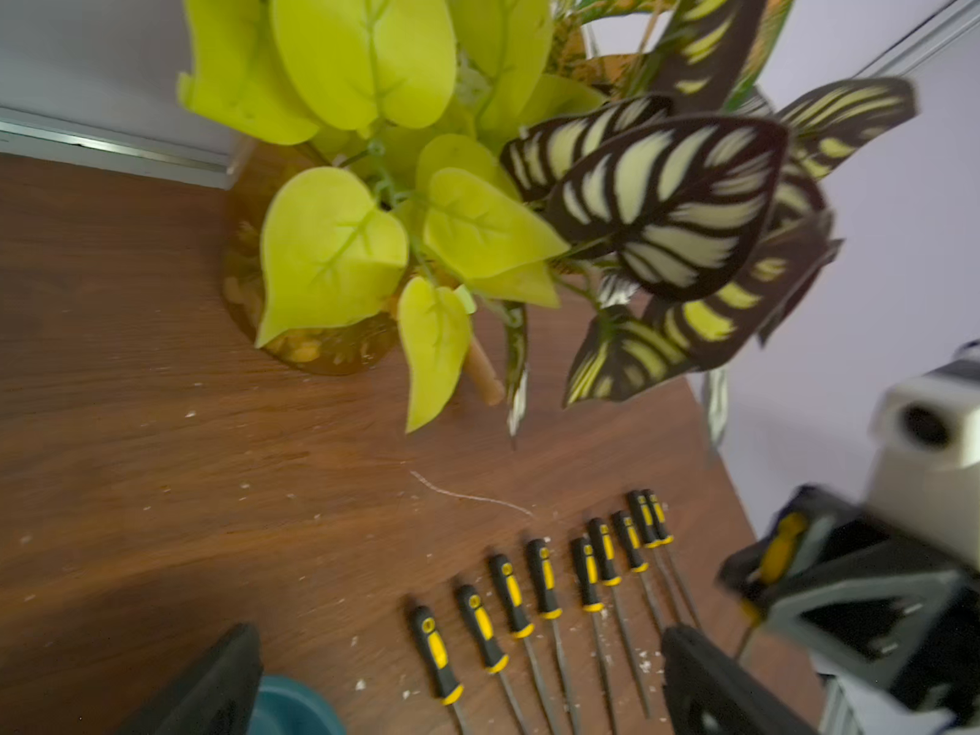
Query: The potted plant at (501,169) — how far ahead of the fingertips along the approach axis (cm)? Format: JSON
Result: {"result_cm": 10}
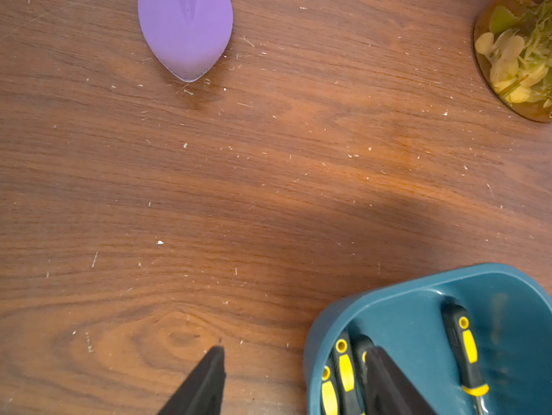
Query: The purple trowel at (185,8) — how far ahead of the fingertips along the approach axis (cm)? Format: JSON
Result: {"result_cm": 19}
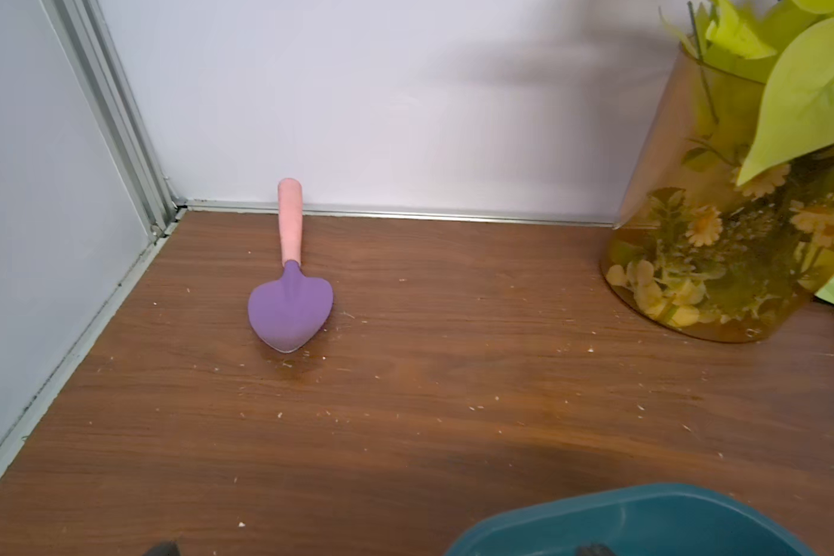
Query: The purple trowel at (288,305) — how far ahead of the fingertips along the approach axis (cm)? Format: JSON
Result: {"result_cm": 25}
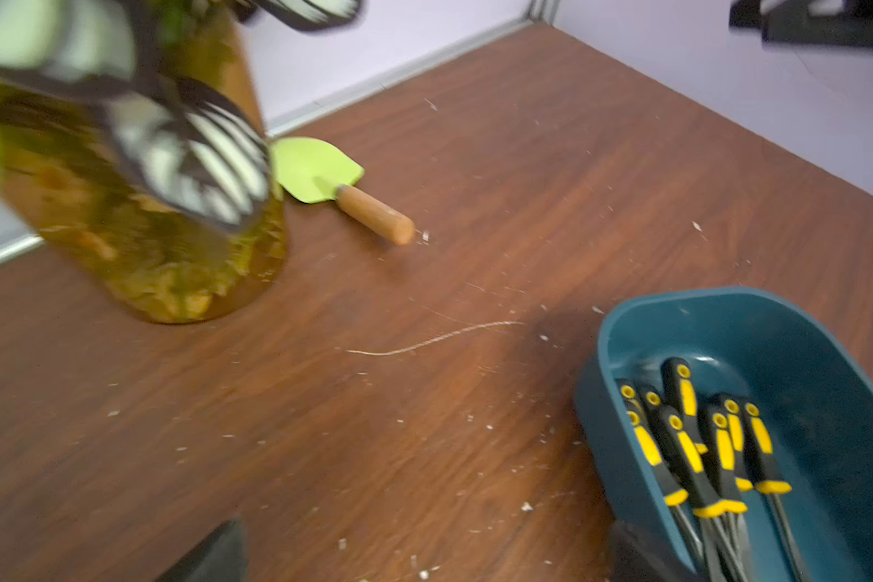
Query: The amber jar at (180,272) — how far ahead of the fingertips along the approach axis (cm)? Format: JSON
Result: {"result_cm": 17}
